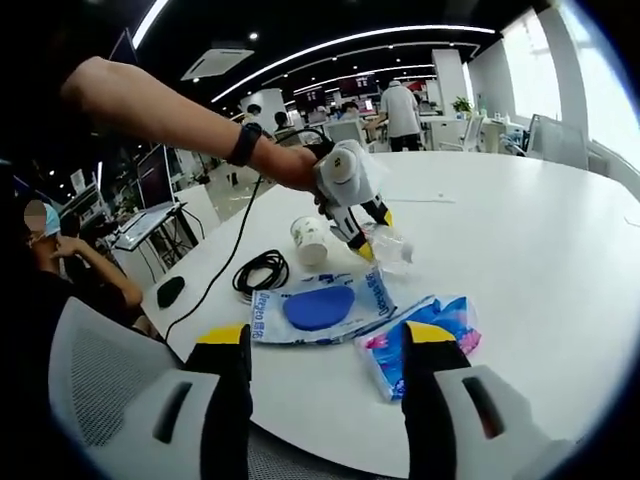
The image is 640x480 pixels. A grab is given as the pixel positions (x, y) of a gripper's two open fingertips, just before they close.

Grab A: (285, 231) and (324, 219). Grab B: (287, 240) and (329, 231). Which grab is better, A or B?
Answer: B

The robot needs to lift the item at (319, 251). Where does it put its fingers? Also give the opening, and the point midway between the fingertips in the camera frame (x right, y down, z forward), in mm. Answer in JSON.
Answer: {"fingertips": [[290, 245], [329, 233]], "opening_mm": 80, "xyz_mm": [-26, 5, 410]}

